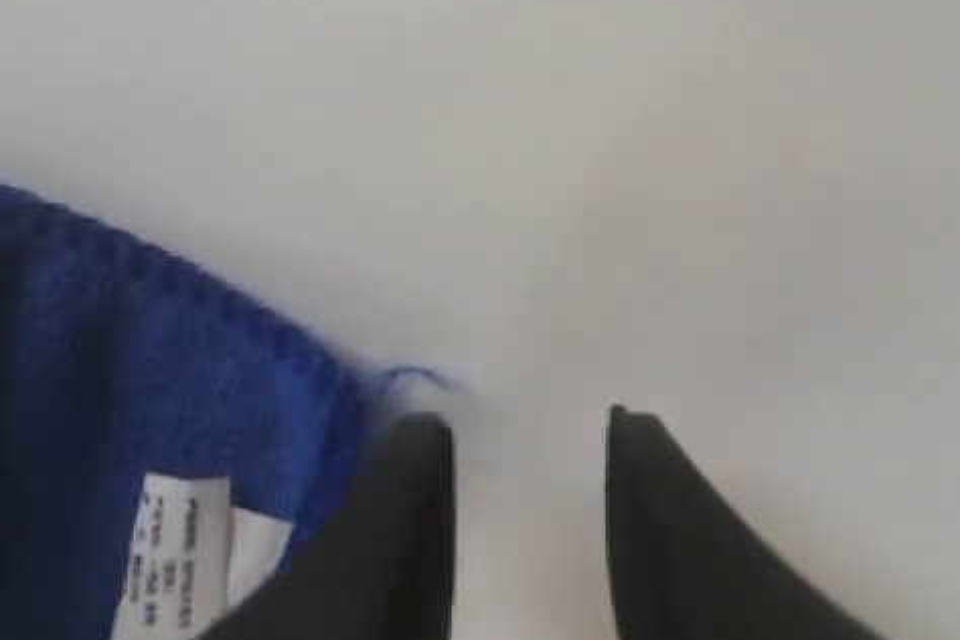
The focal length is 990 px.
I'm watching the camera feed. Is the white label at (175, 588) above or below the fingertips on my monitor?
Below.

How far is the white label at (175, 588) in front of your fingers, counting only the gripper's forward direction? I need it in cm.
1.6 centimeters.

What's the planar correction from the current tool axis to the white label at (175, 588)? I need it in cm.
Left by 5.1 centimeters and down by 2.9 centimeters.

